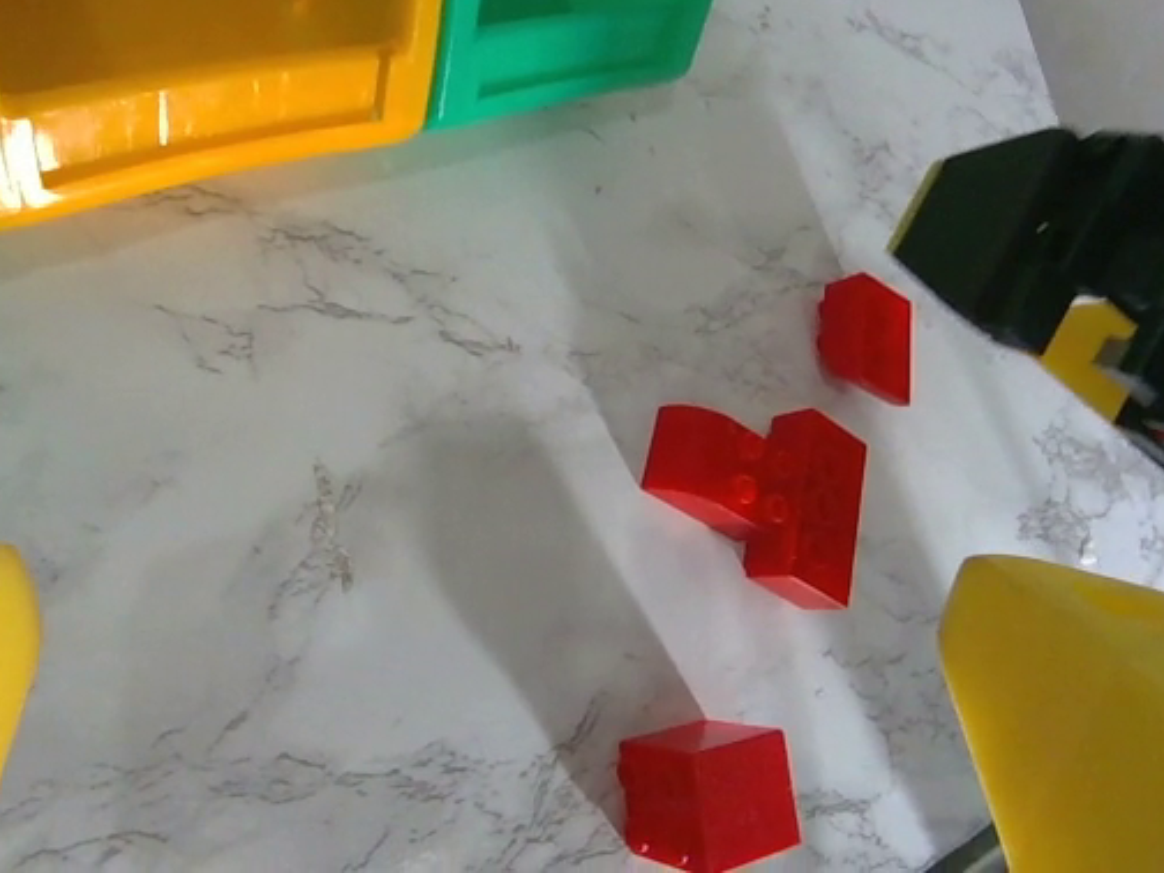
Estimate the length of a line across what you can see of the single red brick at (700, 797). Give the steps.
Physical size ~ 4.9 cm
Edges: (625, 806), (793, 788)
Size in the image = sqrt((793 - 625)**2 + (806 - 788)**2) = 169 px
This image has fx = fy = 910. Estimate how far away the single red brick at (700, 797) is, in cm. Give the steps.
Distance from the camera = focal length * physical size / size in the image = 910 * 4.9 / 169 = 26.4 cm
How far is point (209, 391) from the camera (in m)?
0.235
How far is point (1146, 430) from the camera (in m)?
0.257
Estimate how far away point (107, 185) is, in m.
0.202
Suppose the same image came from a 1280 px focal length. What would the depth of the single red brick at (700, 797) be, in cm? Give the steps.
Distance from the camera = focal length * physical size / size in the image = 1280 * 4.9 / 169 = 37.1 cm
